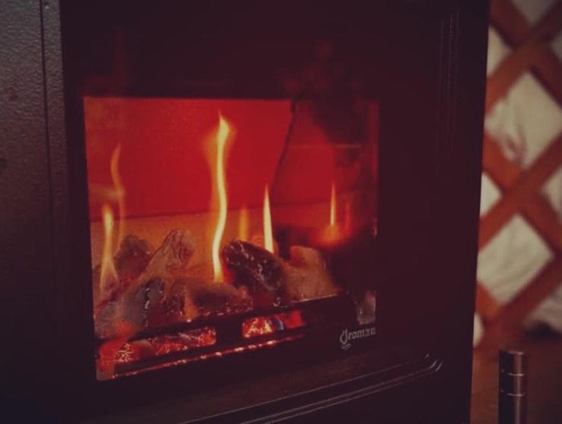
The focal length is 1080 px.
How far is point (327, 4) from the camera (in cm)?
112.8
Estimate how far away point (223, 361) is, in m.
1.120
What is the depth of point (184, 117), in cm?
110.7
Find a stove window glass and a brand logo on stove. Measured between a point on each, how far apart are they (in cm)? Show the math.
Stove window glass: pixel (227, 223), depth ≈ 116.5 cm
Brand logo on stove: pixel (355, 336), depth ≈ 121.4 cm
Gap in the image plane ≈ 18.9 cm
Depth gap = 121.4 − 116.5 = 4.9 cm
Distance = √(gap in the image plane² + depth gap²) = √(18.9² + 4.9²) = 19.5 cm
